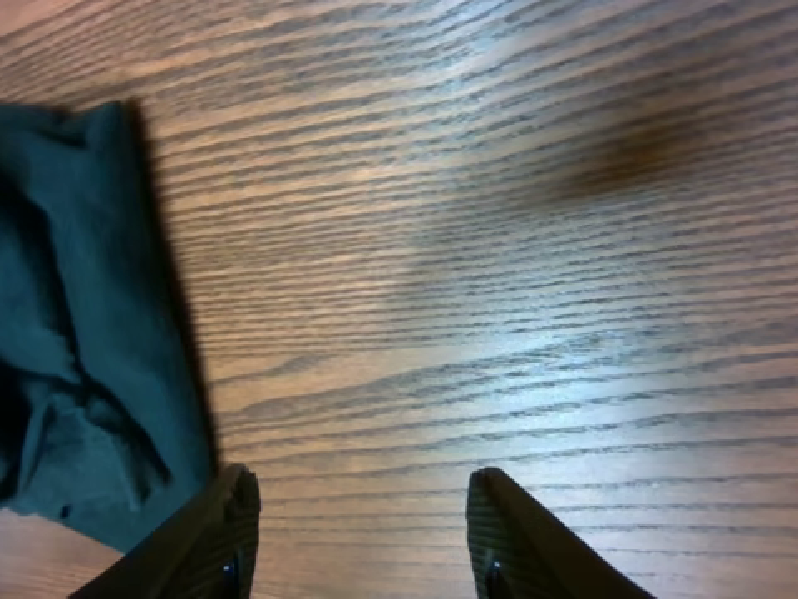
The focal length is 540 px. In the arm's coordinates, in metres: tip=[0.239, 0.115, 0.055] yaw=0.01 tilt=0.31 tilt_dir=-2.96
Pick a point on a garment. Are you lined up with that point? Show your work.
Garment: at (17, 401)
Where the gripper would land: (433, 318)
Gap right in the picture: about -0.151 m
Gap up in the picture: about -0.053 m
Picture right, in the arm's axes = (cos(yaw), sin(yaw)) = (cos(0.01), sin(0.01)) = (1.000, 0.010)
Picture up, in the arm's axes = (-sin(yaw), cos(yaw)) = (-0.010, 1.000)
Move = gap right * picture right + gap up * picture up = -0.151 * (1.000, 0.010) + (-0.053) * (-0.010, 1.000) = (-0.150, -0.055) m
Target = tip + move = (0.239, 0.115) + (-0.150, -0.055) = (0.089, 0.060) m
Distance to move = sqrt((-0.150)^2 + (-0.055)^2) = 0.160 m
Lined up (within 0.02 m)? 0.160 >= 0.02, so no
